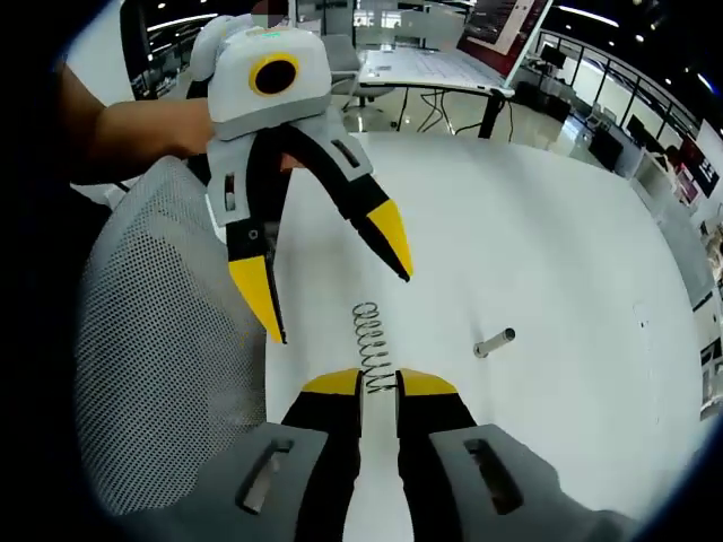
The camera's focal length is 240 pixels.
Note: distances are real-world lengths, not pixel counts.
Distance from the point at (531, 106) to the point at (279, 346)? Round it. Close to 504 centimeters.
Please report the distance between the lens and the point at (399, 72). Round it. About 30 centimeters from the camera.
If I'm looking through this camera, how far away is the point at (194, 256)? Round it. About 18 centimeters.
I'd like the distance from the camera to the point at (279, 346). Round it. Looks like 21 centimeters.
